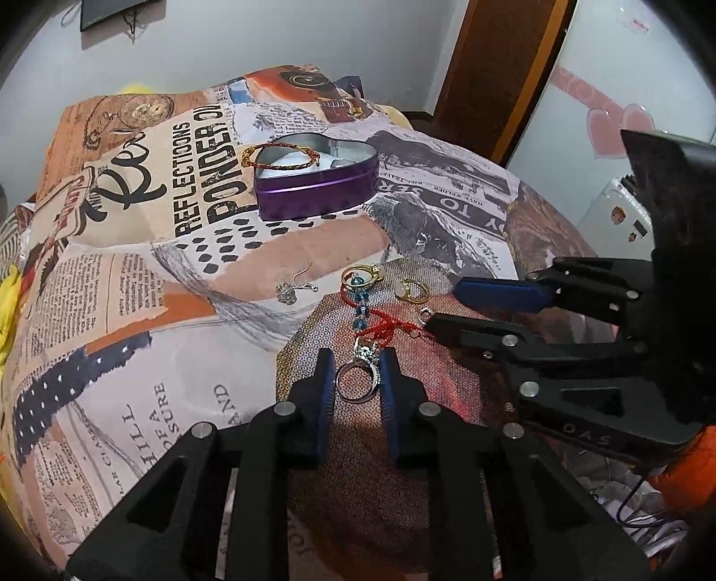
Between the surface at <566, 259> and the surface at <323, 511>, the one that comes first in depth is the surface at <323, 511>.
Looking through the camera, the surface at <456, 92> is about 158.1 cm away.
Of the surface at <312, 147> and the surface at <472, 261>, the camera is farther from the surface at <312, 147>.
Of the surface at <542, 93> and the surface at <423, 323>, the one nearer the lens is the surface at <423, 323>.
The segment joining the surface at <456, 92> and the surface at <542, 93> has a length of 108.6 cm.
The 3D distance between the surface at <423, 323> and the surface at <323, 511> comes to 10.7 cm.
